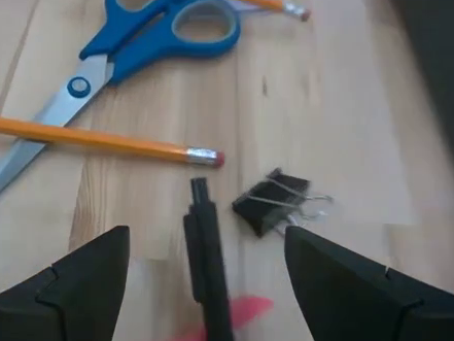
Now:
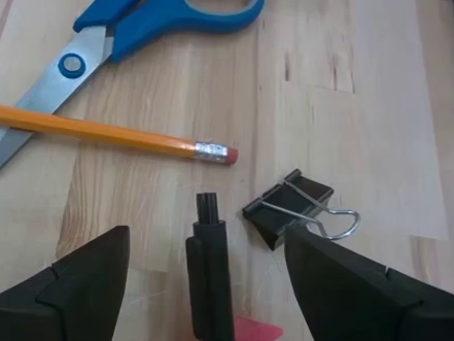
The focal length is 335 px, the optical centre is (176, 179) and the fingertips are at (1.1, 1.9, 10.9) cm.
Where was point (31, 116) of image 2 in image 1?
[43, 129]
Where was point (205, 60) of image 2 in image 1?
[193, 80]
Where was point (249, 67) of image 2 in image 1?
[231, 85]
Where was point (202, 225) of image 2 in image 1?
[196, 205]
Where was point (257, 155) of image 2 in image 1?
[242, 158]
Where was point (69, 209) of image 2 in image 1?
[79, 209]
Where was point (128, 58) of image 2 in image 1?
[126, 80]
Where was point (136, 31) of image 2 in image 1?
[133, 58]
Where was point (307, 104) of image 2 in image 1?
[283, 114]
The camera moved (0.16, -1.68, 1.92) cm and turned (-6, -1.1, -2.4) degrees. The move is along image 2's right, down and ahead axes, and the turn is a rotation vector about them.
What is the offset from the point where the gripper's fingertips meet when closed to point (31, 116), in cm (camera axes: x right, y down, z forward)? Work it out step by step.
Same point in image 1: (43, 129)
Lens distortion: small
Corrected for the turn = (43, 129) rotated by (6, 1.1, 2.4) degrees = (51, 87)
Parallax in y = 87 - 116 = -29 px
Pixels from centre = 87 - 179 = -92 px
Depth = (focal length * move down - pixels from centre * move ahead) / parallax = (335 * (-1.68) - (-92) * 1.92) / (-29) = (-562.8 - (-176.64)) / (-29) = -386.16 / (-29) = 13.3 cm
Right of the camera = (x - centre x) * depth / focal length = (31 - 176) * 13.3 / 335 = -5.8 cm
Down from the camera = (y - centre y) * depth / focal length = (116 - 179) * 13.3 / 335 = -2.5 cm
Offset = (right, down, depth) - fingertips = (-5.8, -2.5, 13.3) - (1.1, 1.9, 10.9) = (-6.9, -4.4, 2.4) cm
Between the fingers? no
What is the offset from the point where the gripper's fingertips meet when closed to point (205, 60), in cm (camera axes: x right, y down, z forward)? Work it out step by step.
Same point in image 1: (193, 80)
Lens distortion: small
Corrected for the turn = (193, 80) rotated by (6, 1.1, 2.4) degrees = (205, 41)
Parallax in y = 41 - 60 = -19 px
Pixels from centre = 41 - 179 = -138 px
Depth = (focal length * move down - pixels from centre * move ahead) / parallax = (335 * (-1.68) - (-138) * 1.92) / (-19) = (-562.8 - (-264.96)) / (-19) = -297.84 / (-19) = 15.7 cm
Right of the camera = (x - centre x) * depth / focal length = (205 - 176) * 15.7 / 335 = 1.4 cm
Down from the camera = (y - centre y) * depth / focal length = (60 - 179) * 15.7 / 335 = -5.6 cm
Offset = (right, down, depth) - fingertips = (1.4, -5.6, 15.7) - (1.1, 1.9, 10.9) = (0.3, -7.5, 4.8) cm
Between the fingers? no
